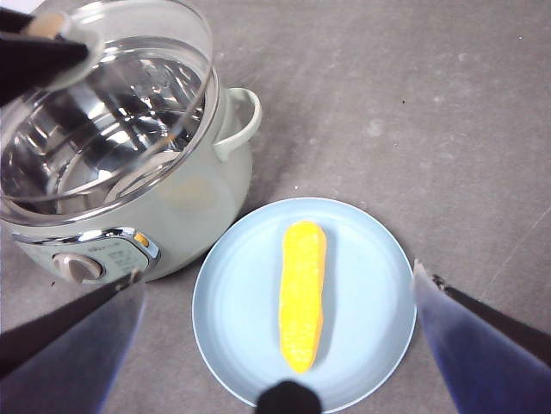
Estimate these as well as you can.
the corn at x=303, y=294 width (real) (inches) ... 1.5
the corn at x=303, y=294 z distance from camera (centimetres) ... 33.2
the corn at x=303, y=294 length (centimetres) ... 13.2
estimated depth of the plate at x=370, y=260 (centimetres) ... 37.2
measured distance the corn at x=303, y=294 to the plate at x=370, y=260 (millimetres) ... 81
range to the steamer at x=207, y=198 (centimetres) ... 35.3
